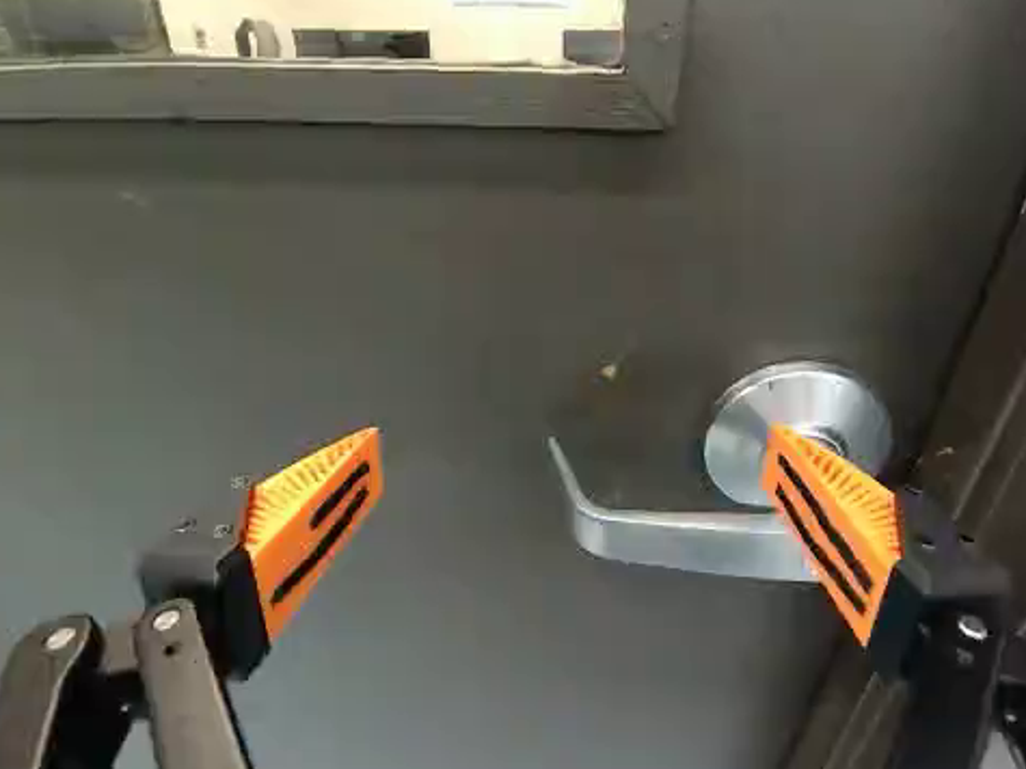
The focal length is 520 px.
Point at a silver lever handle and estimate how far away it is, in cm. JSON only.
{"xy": [616, 446], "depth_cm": 27.3}
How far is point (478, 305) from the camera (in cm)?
24.6
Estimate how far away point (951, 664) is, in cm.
9.6
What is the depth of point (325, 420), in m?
0.287
